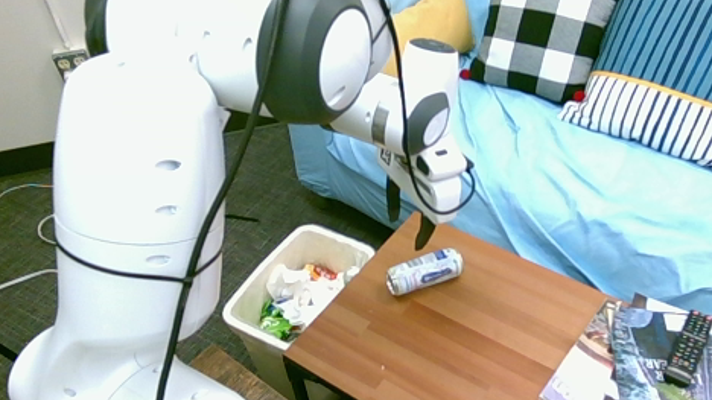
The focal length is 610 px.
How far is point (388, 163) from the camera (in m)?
1.023
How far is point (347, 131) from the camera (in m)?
0.836
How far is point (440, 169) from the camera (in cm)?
88.9
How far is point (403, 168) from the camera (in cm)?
98.3
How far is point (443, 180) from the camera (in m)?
0.908
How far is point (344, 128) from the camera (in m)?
0.833
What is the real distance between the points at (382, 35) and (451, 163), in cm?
34.7
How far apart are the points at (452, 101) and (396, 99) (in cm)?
12.4
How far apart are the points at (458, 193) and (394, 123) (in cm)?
18.4
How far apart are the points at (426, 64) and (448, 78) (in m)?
0.042
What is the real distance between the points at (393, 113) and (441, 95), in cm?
8.1
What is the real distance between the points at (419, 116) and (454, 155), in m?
0.140
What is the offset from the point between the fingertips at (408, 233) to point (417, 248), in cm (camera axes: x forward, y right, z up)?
-3.8, 1.5, -2.7
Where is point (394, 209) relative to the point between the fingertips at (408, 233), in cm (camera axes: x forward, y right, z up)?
0.4, -2.4, 4.3
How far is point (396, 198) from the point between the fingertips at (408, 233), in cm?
6.5
